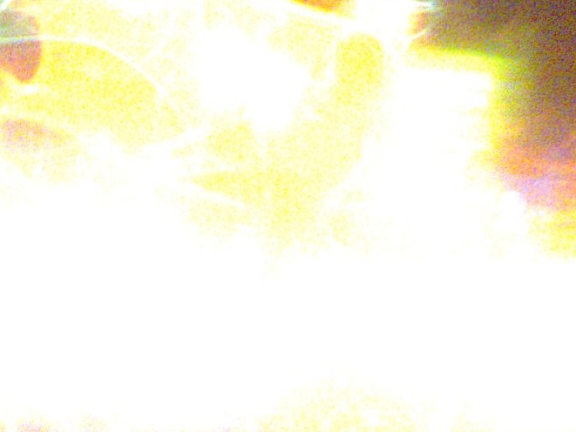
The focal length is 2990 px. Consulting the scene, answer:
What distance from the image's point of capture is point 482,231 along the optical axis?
241 ft

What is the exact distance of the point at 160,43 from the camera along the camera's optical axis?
47.2 meters

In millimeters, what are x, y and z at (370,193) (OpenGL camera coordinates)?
(2026, 545, -73584)

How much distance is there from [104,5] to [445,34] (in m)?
27.1

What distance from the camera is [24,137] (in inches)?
1859

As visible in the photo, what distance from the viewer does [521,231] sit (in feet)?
228

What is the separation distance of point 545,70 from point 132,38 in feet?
90.5

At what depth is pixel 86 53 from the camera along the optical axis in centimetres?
4721

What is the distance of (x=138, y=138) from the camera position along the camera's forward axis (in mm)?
47397

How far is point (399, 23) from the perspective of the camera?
73.5 metres

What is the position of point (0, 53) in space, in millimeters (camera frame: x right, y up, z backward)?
(-3739, 2106, -38846)

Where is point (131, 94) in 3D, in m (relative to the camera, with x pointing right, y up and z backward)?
(-2.49, 1.91, -47.35)

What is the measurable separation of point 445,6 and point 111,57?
27051 mm

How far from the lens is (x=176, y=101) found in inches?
1866

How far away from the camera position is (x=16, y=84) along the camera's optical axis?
1857 inches
